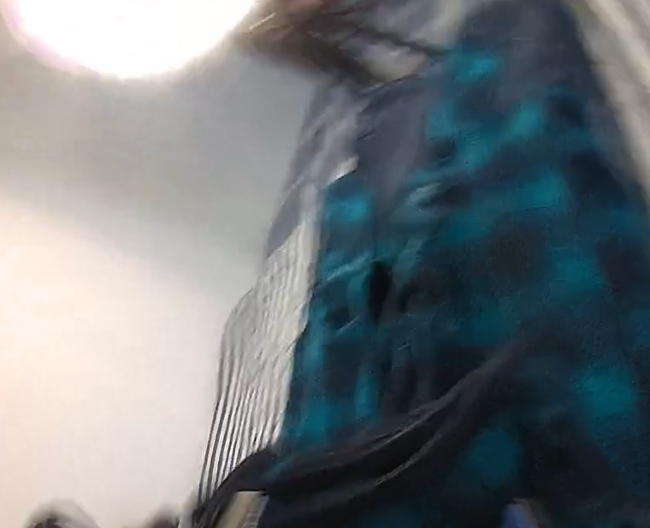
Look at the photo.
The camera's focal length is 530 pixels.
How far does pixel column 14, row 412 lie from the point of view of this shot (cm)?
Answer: 57.1 cm
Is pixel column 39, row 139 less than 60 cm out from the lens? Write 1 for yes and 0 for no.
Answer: 0
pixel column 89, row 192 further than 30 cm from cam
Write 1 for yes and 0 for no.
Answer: 1
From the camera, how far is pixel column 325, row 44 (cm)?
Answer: 52.1 cm
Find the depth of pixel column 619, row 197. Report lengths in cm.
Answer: 20.1 cm
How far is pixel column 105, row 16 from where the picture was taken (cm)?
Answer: 52.3 cm
